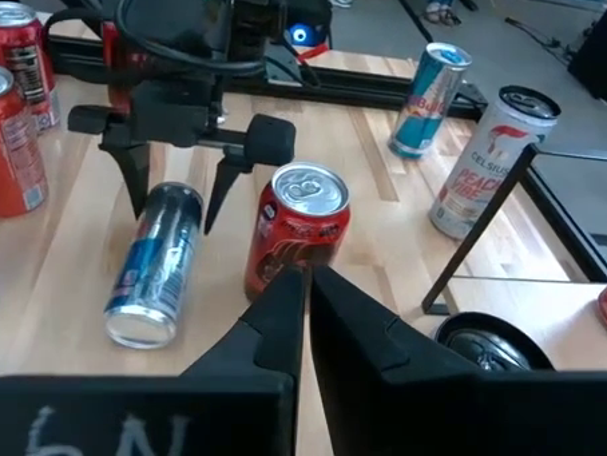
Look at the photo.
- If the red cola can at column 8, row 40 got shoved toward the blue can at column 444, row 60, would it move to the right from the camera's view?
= yes
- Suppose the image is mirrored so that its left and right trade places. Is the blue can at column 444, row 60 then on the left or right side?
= left
